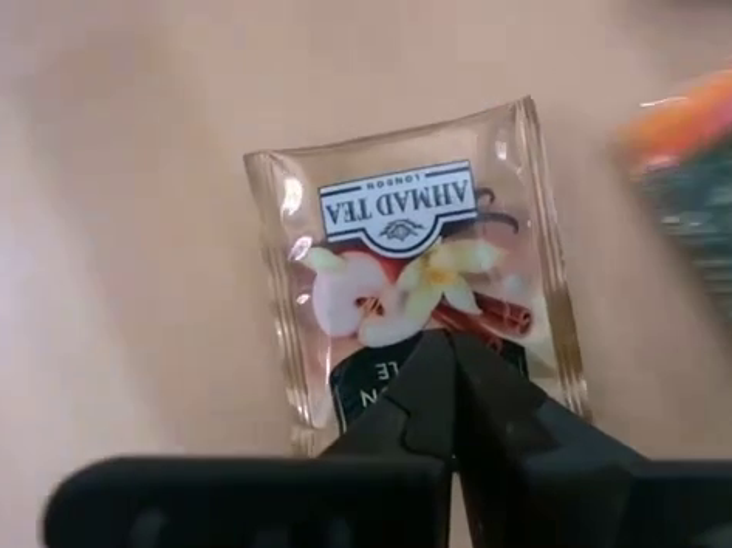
Figure out the length of the label at <387, 209>.

3.3 centimeters

What's the grasp width for the label at <387, 209>?

1.8 centimeters

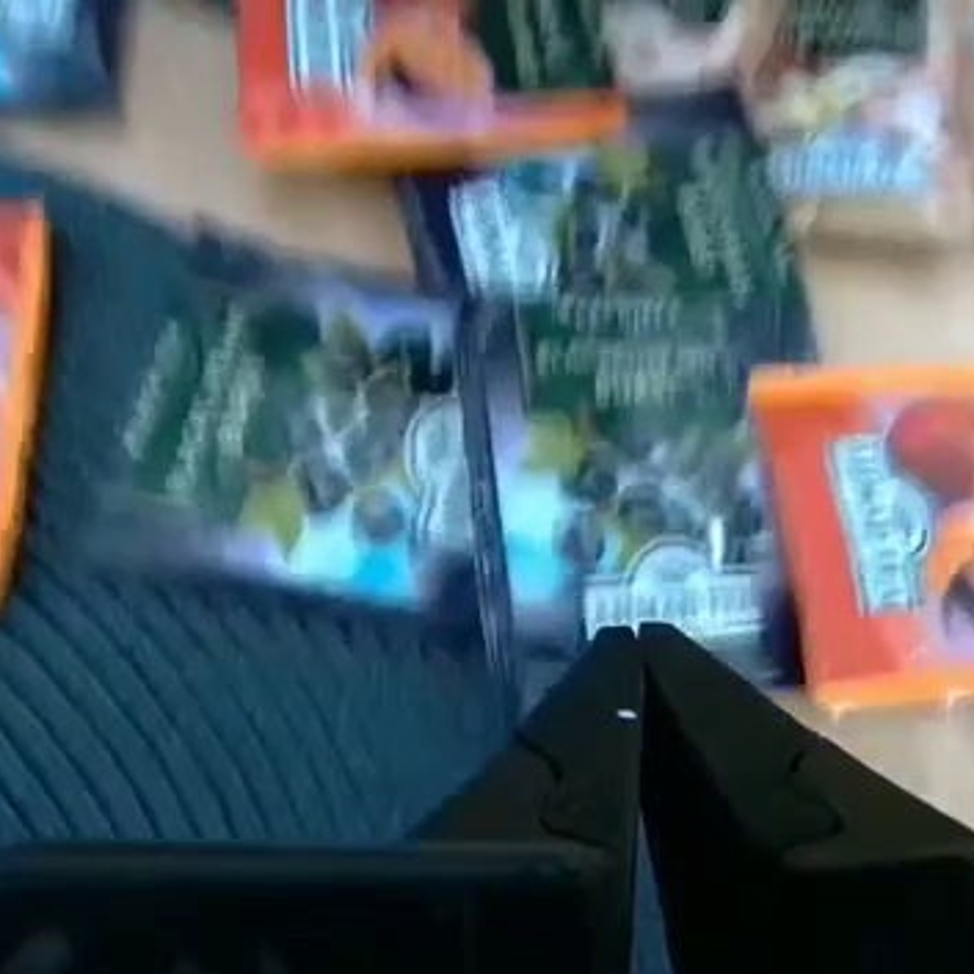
What's the grasp width for the dark sachet at <291, 484>?

6.0 centimeters

